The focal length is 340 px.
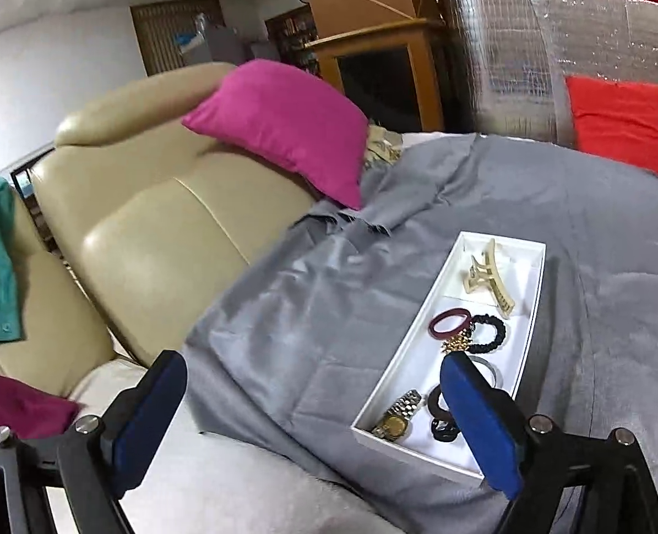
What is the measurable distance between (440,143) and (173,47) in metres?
4.430

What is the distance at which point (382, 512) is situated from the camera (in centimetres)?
31.4

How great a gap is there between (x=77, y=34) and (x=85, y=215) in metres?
4.010

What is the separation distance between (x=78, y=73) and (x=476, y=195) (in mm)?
4223

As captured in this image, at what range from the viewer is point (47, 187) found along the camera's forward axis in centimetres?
48.8

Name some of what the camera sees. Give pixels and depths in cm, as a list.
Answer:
- magenta cushion [281, 126]: 60.8 cm
- long white tray [428, 312]: 39.9 cm
- gold watch [398, 416]: 32.3 cm
- grey cloth [311, 324]: 47.2 cm
- beige leather sofa [146, 225]: 52.8 cm
- black scrunchie [489, 334]: 37.5 cm

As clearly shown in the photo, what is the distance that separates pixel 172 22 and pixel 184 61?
649 mm

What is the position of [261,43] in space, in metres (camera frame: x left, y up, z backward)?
(0.892, 3.076, -3.837)

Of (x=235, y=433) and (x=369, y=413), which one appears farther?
(x=235, y=433)

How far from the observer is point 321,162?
2.130 feet

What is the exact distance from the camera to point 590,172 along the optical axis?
63.3cm

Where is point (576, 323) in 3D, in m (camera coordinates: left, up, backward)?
(-0.311, -0.071, -0.336)

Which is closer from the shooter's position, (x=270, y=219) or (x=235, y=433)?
(x=235, y=433)

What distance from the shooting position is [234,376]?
0.445 meters

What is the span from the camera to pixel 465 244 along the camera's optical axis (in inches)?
19.32

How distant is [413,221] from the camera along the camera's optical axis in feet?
2.148

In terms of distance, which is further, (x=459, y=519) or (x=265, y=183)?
(x=265, y=183)

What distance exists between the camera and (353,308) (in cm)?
48.6
